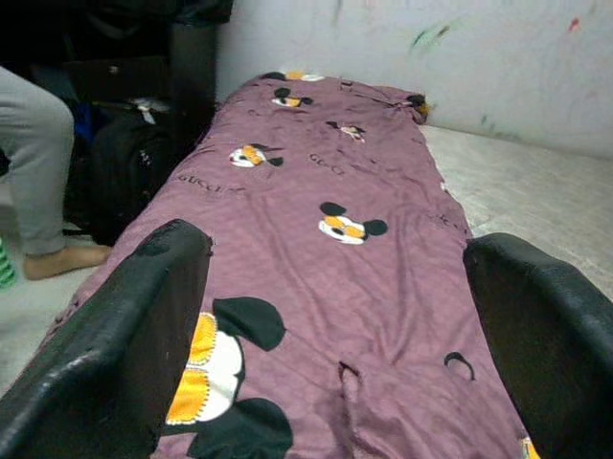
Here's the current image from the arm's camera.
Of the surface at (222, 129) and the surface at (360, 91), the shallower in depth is the surface at (222, 129).
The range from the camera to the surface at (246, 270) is 0.580 meters.
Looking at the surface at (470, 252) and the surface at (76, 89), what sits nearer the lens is the surface at (470, 252).
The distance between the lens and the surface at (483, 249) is 0.095 meters.
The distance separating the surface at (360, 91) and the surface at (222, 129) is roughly 0.537 meters.
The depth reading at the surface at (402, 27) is 1.245 meters.
